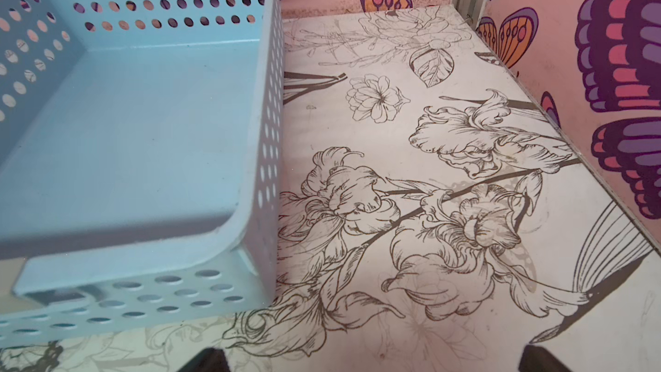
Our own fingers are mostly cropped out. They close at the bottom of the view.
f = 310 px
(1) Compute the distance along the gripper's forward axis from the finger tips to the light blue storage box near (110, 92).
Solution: 0.219 m or so.
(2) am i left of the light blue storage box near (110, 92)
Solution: no
